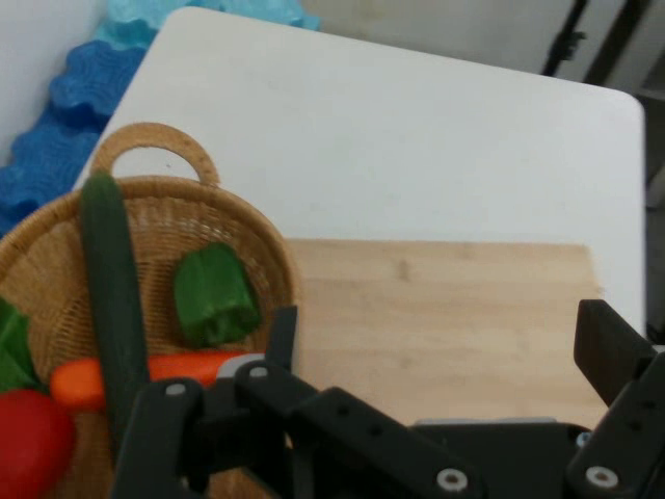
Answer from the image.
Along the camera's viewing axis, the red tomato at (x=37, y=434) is 0.456 metres out.
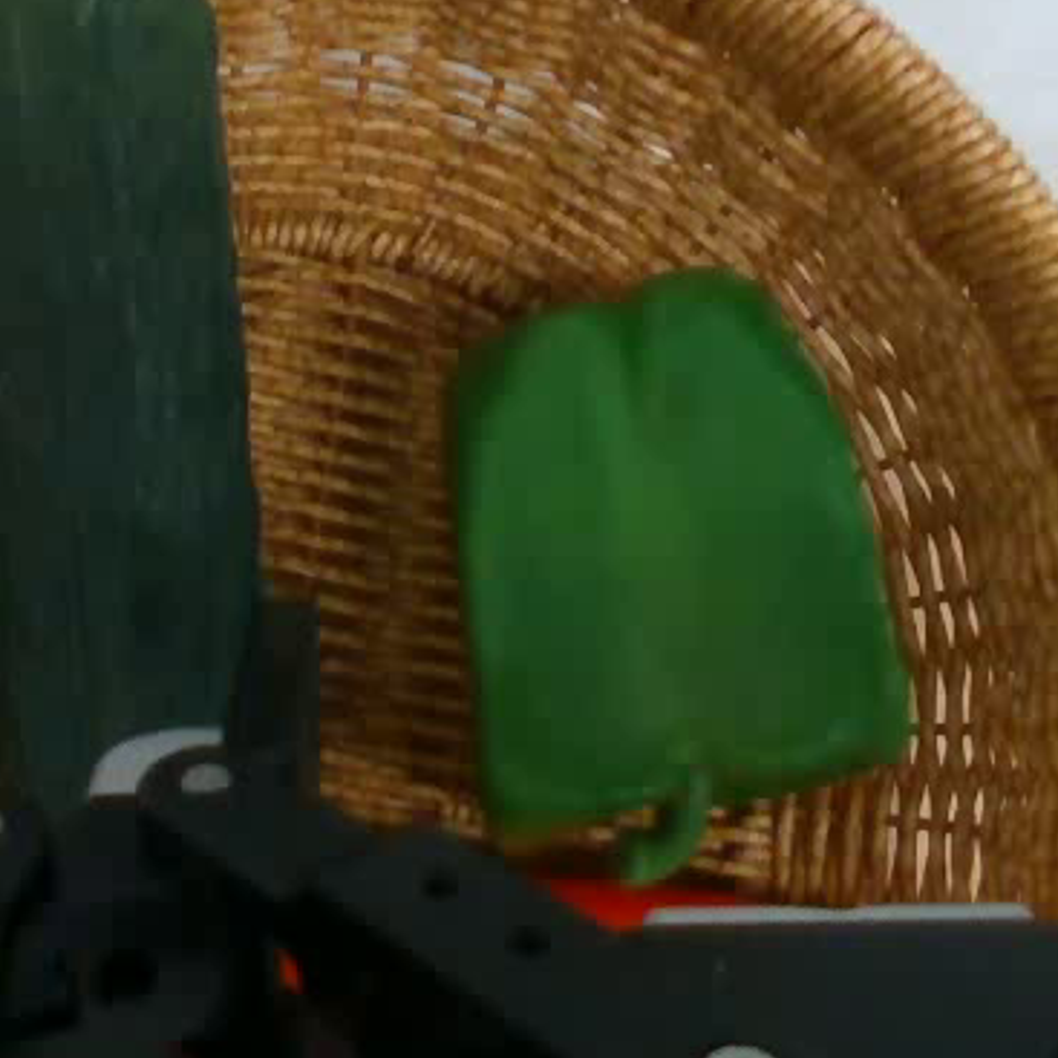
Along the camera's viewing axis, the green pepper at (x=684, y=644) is 0.234 metres out.
